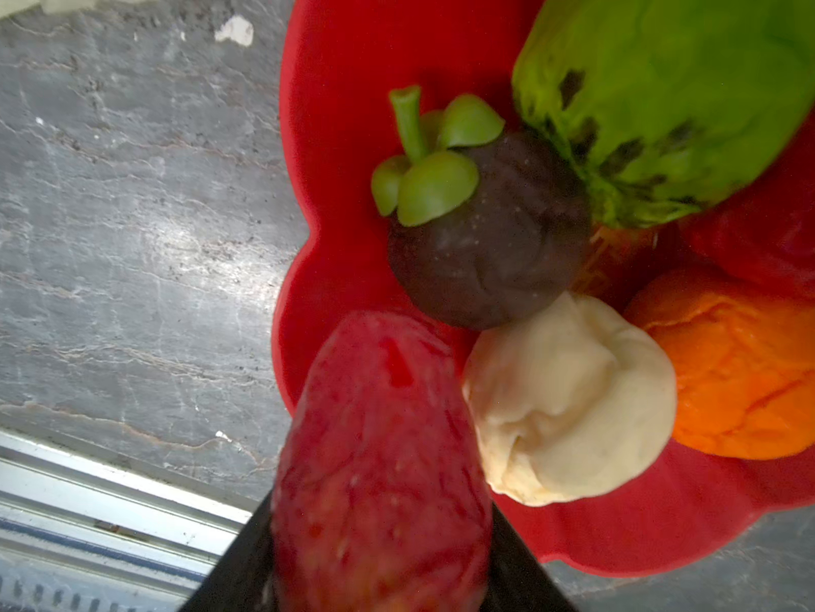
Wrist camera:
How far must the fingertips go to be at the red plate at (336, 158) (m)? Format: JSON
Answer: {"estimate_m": 0.088}
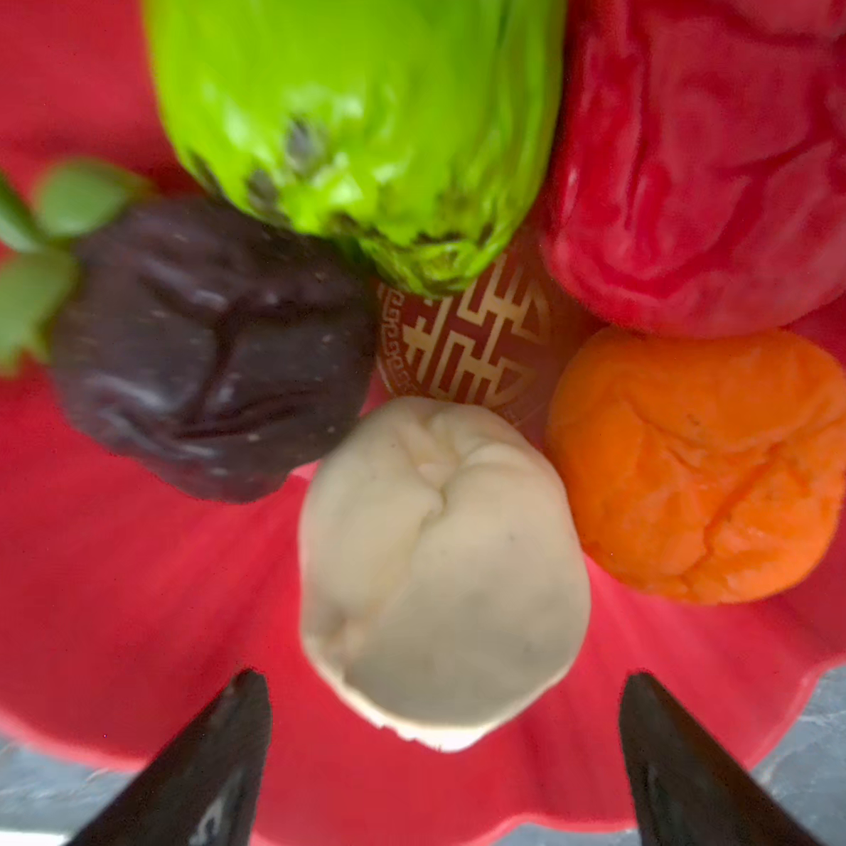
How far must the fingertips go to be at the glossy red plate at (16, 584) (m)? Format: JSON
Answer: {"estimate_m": 0.093}
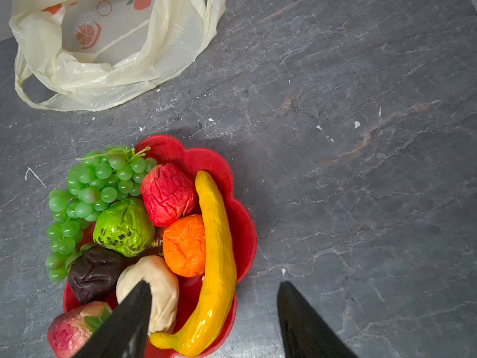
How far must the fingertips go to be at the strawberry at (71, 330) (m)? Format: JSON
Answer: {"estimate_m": 0.189}
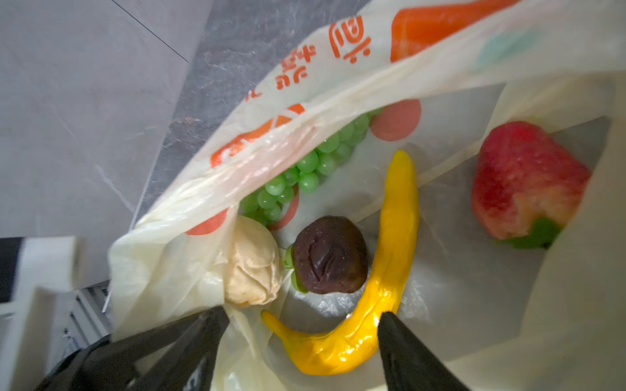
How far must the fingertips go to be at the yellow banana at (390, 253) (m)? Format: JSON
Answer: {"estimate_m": 0.095}
